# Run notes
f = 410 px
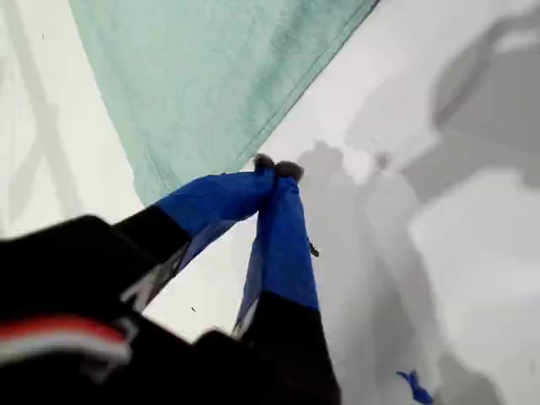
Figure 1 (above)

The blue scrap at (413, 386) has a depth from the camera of 16.1cm.
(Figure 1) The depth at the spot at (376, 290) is 16.6cm.
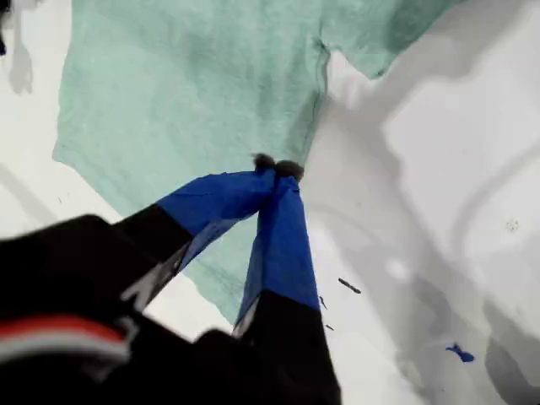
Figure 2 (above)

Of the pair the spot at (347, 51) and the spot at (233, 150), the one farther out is the spot at (233, 150).
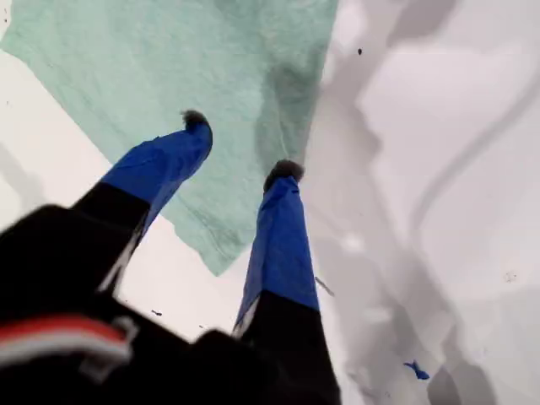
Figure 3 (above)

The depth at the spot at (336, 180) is 22.9cm.
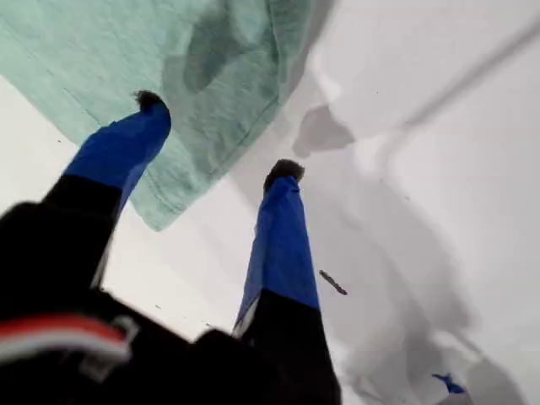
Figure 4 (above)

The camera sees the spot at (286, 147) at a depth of 14.8cm.
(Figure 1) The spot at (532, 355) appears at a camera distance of 13.8cm.
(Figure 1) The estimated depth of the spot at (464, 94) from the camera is 14.3cm.
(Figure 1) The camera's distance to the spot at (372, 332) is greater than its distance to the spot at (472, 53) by 2.8cm.
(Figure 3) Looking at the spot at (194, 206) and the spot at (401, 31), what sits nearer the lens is the spot at (401, 31).
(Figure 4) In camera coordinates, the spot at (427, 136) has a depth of 12.7cm.
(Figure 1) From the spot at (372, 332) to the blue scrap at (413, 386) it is 2.4cm.
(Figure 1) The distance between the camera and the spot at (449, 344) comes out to 15.2cm.
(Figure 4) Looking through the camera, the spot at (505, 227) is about 13.6cm away.
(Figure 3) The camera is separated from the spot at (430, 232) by 21.7cm.
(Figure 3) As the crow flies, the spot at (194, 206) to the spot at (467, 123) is 17.2cm.
